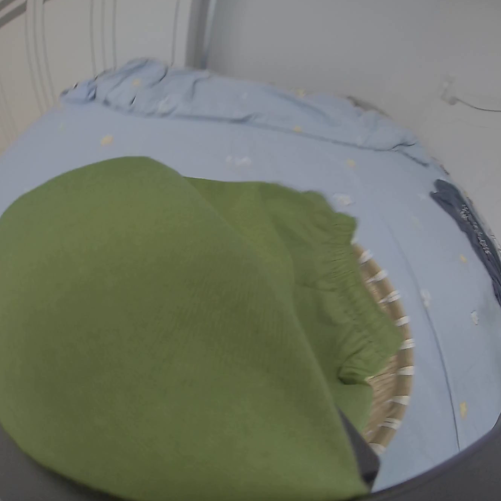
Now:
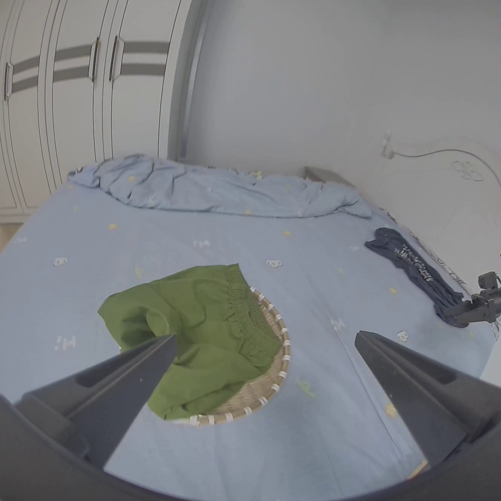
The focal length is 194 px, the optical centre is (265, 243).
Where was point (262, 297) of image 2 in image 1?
[366, 255]
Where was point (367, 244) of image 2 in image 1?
[433, 196]
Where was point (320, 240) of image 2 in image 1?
[387, 180]
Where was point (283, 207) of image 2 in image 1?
[340, 130]
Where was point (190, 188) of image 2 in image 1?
[218, 92]
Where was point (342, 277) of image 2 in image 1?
[419, 232]
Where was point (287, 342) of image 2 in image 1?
[405, 339]
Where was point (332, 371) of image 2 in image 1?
[422, 366]
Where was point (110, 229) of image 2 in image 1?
[101, 144]
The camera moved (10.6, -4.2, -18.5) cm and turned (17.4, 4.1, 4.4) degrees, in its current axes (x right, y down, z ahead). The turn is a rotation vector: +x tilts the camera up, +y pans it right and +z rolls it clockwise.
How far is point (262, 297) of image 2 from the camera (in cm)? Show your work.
In image 1: (366, 255)
Lens distortion: too large to triangulate
Depth ~ 38.4 cm
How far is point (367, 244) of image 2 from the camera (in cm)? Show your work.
In image 1: (433, 196)
Lens distortion: too large to triangulate
Depth ~ 83.4 cm
